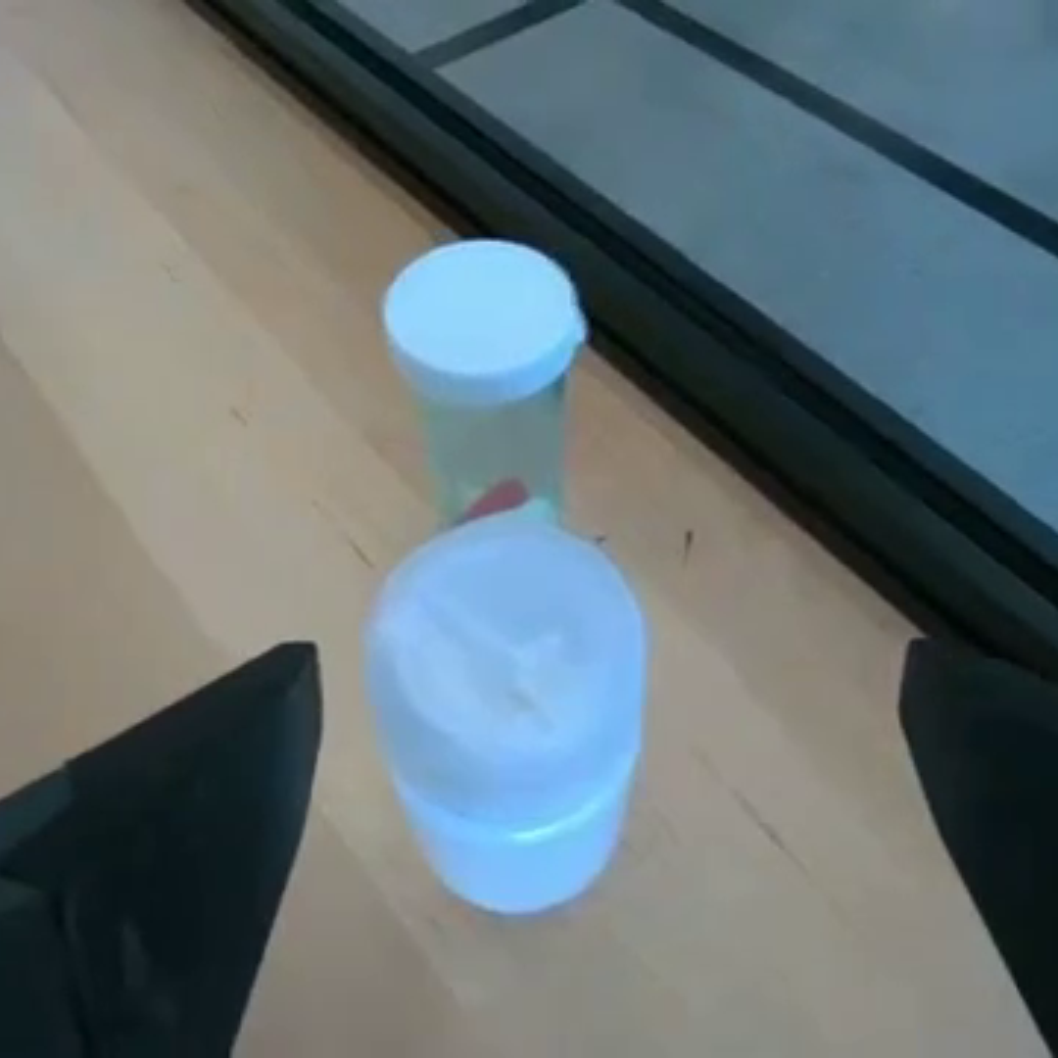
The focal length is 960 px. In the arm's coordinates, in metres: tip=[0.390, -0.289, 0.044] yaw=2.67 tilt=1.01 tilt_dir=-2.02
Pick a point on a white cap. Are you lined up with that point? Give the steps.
White cap: at (483, 321)
Spot straight below the gripper: (636, 688)
Offset right in the picture ≈ -0.018 m
Offset up in the picture ≈ 0.049 m
Picture right, in the arm's axes = (cos(yaw), sin(yaw)) = (cos(2.67), sin(2.67)) = (-0.891, 0.454)
Picture up, in the arm's axes = (-sin(yaw), cos(yaw)) = (-0.454, -0.891)
Move = offset right × picture right + offset up × picture up = -0.018 × (-0.891, 0.454) + 0.049 × (-0.454, -0.891) = (-0.006, -0.052) m
Goal = tip + move = (0.390, -0.289) + (-0.006, -0.052) = (0.384, -0.341) m
Distance to move = √((-0.006)² + (-0.052)²) = 0.052 m
Lined up (within 0.02 m)? 0.052 ≥ 0.02, so no
